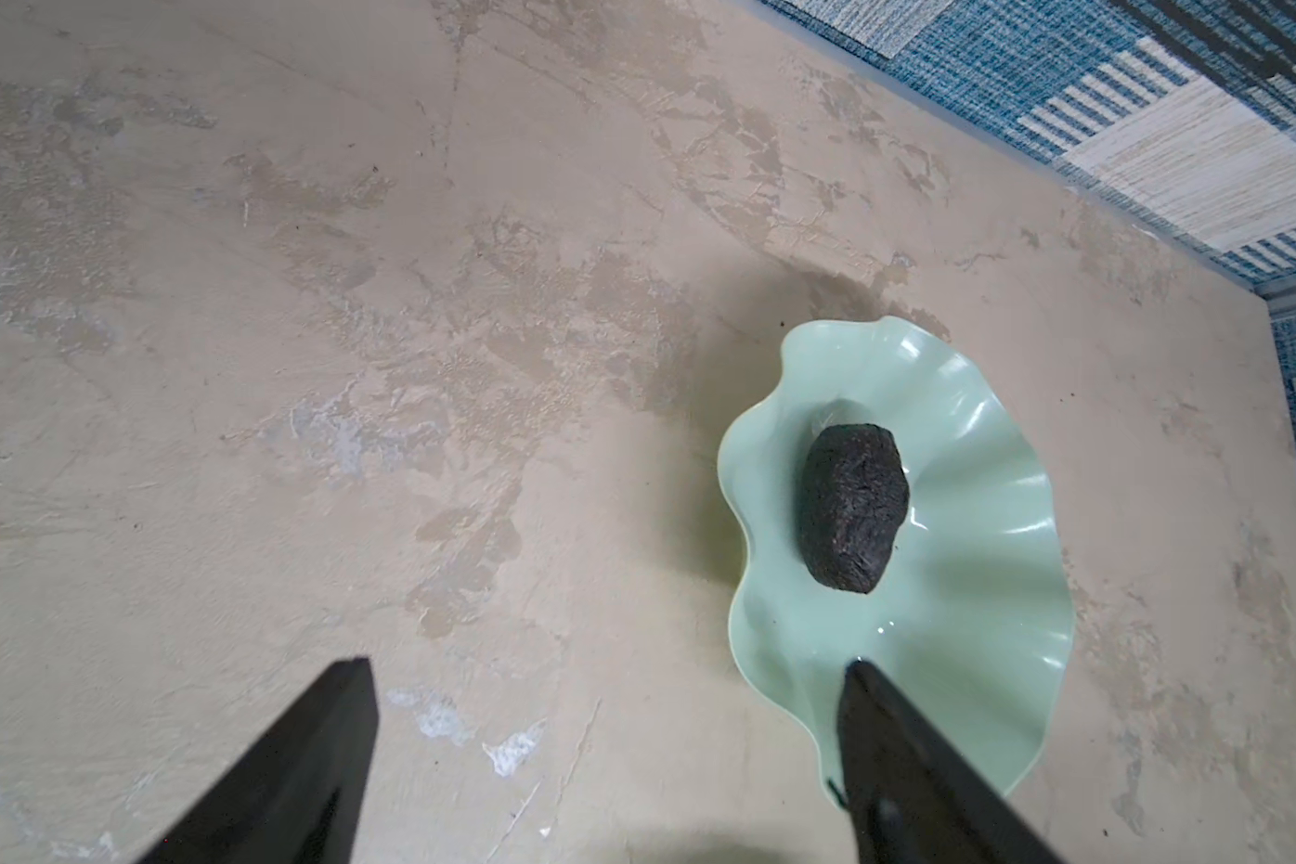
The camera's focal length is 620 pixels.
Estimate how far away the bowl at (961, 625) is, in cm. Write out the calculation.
True size ≈ 18.3 cm
Edges: (745, 569), (1060, 547)
Size in the image = √((1060 - 745)² + (569 - 547)²) = 316 px
Depth = focal length · true size / size in the image = 620 · 18.3 / 316 = 35.9 cm
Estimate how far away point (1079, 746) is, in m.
0.40
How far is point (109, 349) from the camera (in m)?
0.26
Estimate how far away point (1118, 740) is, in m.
0.42
